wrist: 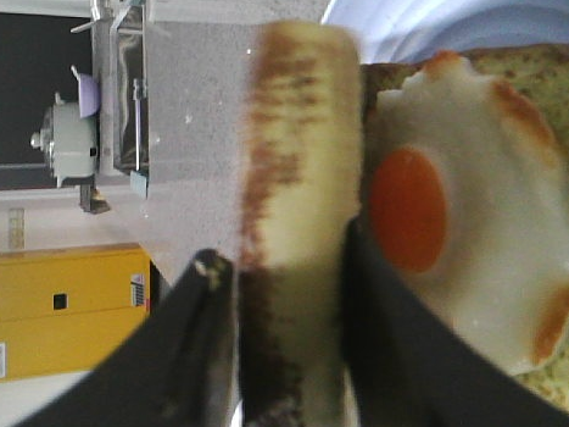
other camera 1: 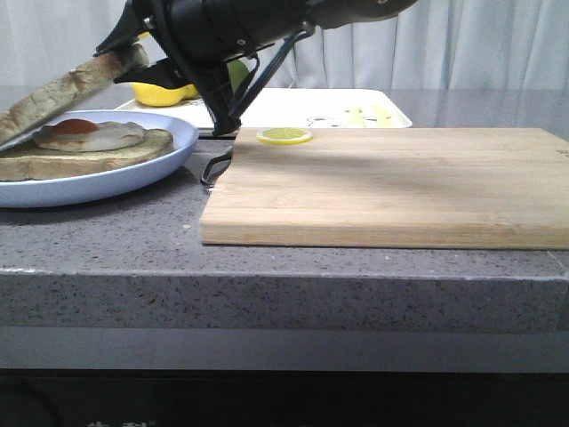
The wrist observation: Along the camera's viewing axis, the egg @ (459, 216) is 159 millimetres out.
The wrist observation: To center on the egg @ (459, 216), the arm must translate right.
